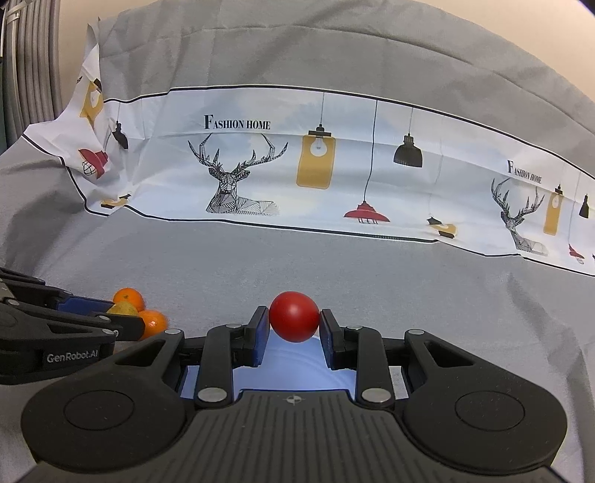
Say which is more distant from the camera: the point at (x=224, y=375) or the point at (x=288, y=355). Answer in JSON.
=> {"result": "point at (x=288, y=355)"}
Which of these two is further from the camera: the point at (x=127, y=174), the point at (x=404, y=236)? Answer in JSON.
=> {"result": "point at (x=127, y=174)"}
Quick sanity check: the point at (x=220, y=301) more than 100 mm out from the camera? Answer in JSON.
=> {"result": true}
